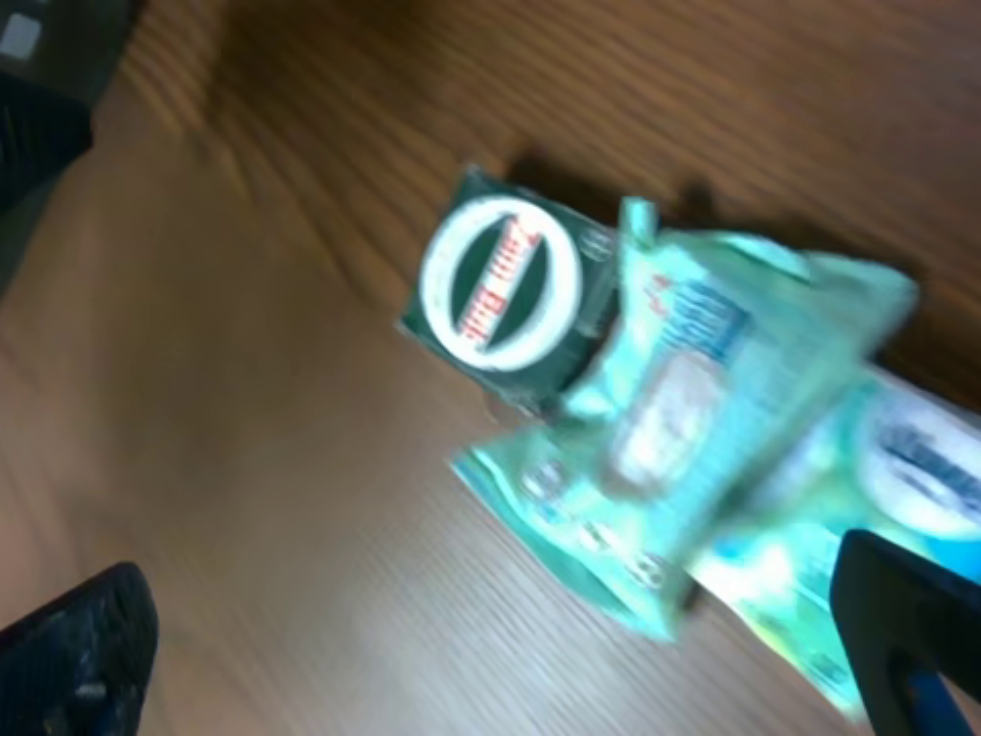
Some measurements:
> My hand camera: how far up or down to the teal pack at column 757, row 319 from my aim (m)?
0.011 metres up
> What distance is the green pack at column 507, row 313 from the robot's fingertips?
A) 0.075 metres
B) 0.043 metres
C) 0.131 metres
C)
> How far is the teal pack at column 757, row 319 beyond where the jaws currently end, along the gripper axis?
A) 0.062 metres
B) 0.128 metres
C) 0.184 metres
D) 0.089 metres
D)
> Tell me whether the teal pack at column 757, row 319 is left or right of the end effector.
A) left
B) right
B)
